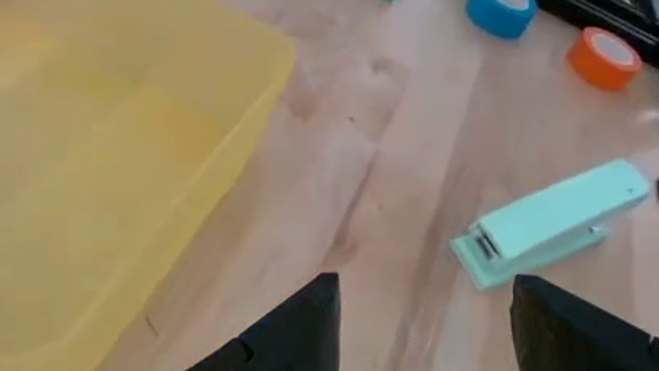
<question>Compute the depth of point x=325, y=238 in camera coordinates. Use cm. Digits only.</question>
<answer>27.2</answer>
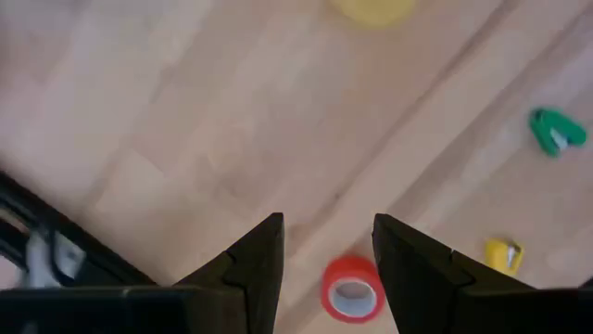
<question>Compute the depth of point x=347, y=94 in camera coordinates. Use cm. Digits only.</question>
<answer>26.0</answer>
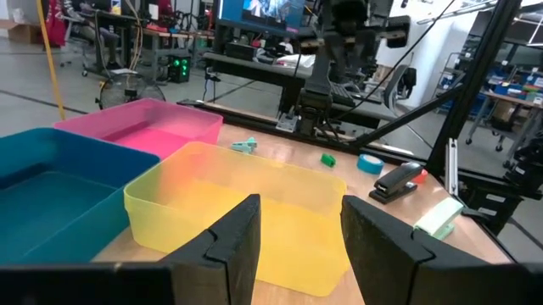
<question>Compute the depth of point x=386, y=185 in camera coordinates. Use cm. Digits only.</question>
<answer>51.7</answer>
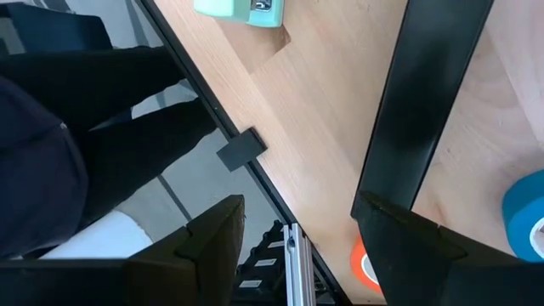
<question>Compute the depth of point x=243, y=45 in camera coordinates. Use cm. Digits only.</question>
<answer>21.0</answer>
